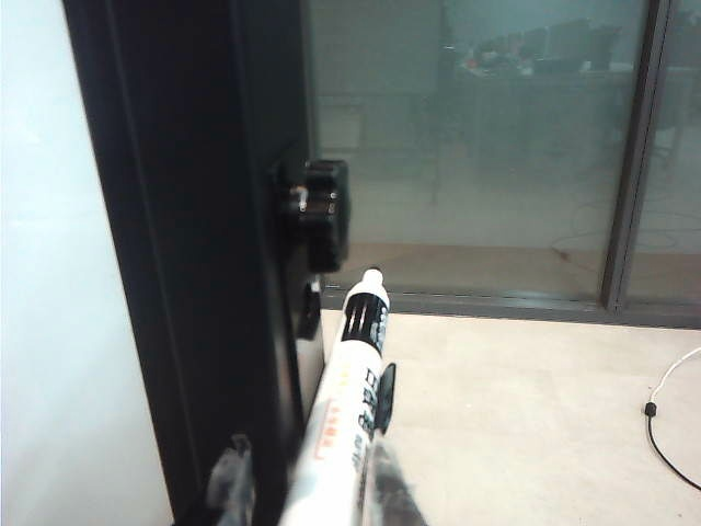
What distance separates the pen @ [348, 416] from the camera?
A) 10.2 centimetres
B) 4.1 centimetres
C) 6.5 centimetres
A
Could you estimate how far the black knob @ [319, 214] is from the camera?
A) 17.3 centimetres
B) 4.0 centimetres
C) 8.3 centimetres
C
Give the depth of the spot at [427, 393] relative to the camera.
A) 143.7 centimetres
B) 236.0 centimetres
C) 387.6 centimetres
A
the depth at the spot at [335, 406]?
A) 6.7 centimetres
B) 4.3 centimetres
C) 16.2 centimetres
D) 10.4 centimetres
D
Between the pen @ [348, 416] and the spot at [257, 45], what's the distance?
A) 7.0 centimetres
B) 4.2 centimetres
A
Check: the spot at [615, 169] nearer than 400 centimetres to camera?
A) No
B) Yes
B
